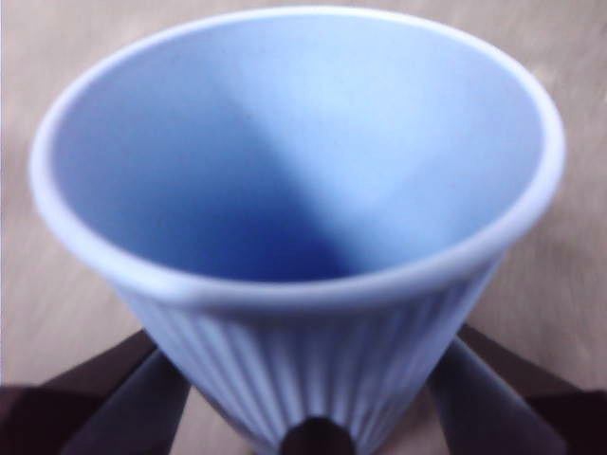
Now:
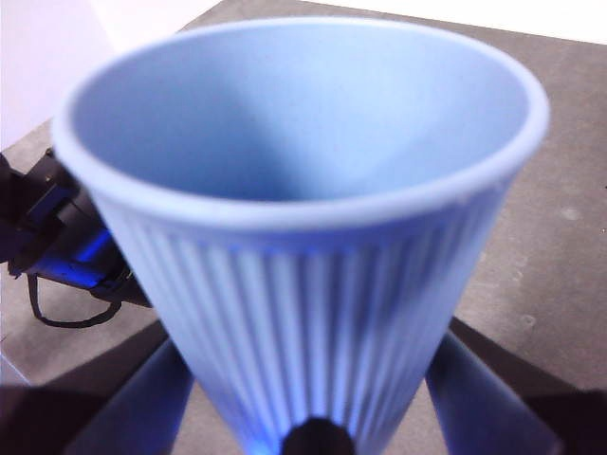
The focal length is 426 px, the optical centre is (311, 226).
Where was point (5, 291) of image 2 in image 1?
out of view
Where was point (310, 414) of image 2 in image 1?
moved
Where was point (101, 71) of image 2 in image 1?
moved
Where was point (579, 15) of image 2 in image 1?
out of view
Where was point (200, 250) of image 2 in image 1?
moved
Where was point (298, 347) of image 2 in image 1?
moved
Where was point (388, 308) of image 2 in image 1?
moved
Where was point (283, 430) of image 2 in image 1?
moved
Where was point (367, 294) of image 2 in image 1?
moved
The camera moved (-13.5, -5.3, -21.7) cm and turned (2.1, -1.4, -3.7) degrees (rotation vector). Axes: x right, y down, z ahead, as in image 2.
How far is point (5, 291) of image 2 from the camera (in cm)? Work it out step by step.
Same point in image 1: out of view, so can't triangulate
Estimated depth: about 50.5 cm
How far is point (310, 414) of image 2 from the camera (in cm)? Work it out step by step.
Same point in image 1: it moved, so can't triangulate
Estimated depth: about 8.2 cm
